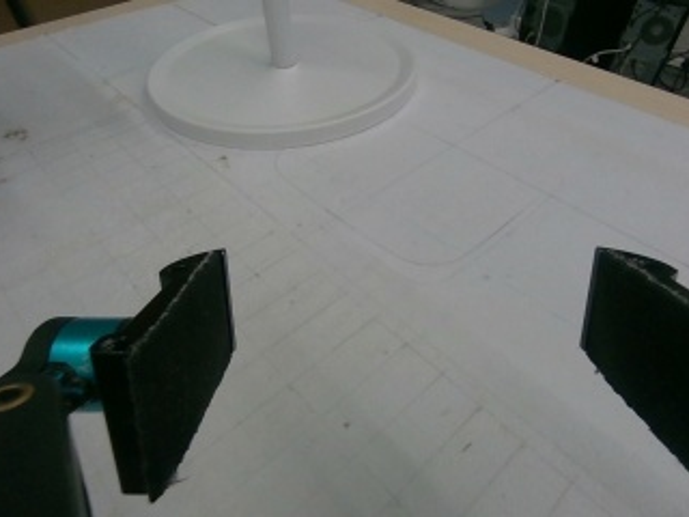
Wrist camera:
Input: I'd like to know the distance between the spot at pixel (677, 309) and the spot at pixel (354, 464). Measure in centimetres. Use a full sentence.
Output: A straight line from the spot at pixel (677, 309) to the spot at pixel (354, 464) would be 12.3 centimetres long.
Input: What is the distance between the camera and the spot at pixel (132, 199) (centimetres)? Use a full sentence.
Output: The spot at pixel (132, 199) is at a depth of 27.6 centimetres.
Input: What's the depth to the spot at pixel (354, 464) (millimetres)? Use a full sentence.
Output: The spot at pixel (354, 464) lies at roughly 166 millimetres from the camera.
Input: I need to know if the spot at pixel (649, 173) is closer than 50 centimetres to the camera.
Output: Yep.
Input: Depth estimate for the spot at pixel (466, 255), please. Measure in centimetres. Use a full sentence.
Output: Relative to the camera, the spot at pixel (466, 255) sits at a depth of 23.4 centimetres.
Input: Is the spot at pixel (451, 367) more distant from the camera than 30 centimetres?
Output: Nope.
